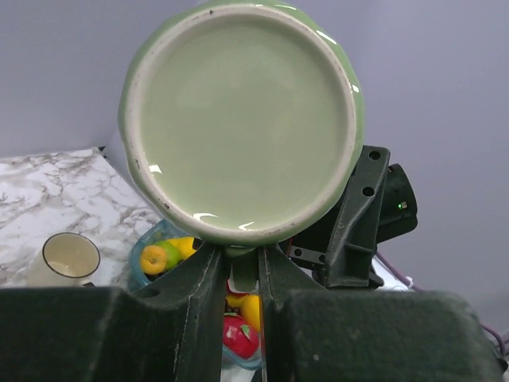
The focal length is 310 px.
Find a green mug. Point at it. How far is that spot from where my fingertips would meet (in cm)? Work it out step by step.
Where the fingertips would meet: pixel (243, 234), depth ≈ 14.9 cm
Green mug: pixel (241, 111), depth ≈ 9.6 cm
Ahead = object depth - fingertip depth = 9.6 - 14.9 = -5.3 cm
Right of the fingertips ≈ 0.2 cm
Down from the fingertips ≈ -4.4 cm
Straight-line distance = √(ahead² + right² + down²) = √((-5.3)² + 0.2² + (-4.4)²) = 6.9 cm
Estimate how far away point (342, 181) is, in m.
0.10
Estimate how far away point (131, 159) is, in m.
0.10
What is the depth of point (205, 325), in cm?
7.6
